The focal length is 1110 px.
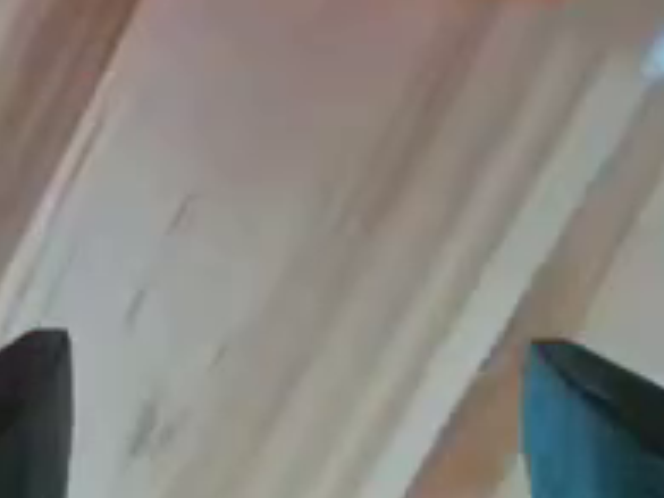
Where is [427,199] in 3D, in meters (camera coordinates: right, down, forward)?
(0.017, -0.009, 0.203)

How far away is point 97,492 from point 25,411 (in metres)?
0.13

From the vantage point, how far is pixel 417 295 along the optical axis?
0.21m

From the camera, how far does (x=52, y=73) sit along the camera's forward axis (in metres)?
0.19

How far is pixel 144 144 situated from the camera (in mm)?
195

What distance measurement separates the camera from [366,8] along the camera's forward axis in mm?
193

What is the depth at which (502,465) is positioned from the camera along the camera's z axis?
0.22 metres

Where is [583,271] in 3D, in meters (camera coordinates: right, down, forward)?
(0.046, 0.004, 0.210)

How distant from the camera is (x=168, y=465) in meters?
0.21

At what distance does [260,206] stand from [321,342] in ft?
0.09

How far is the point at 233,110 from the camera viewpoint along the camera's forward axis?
195 mm

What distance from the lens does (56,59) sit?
0.19 meters

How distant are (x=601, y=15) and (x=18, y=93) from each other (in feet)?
0.34

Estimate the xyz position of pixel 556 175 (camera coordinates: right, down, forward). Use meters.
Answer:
(0.040, -0.013, 0.205)

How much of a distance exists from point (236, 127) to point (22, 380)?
4.30 inches

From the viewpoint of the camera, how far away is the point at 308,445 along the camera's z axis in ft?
0.70
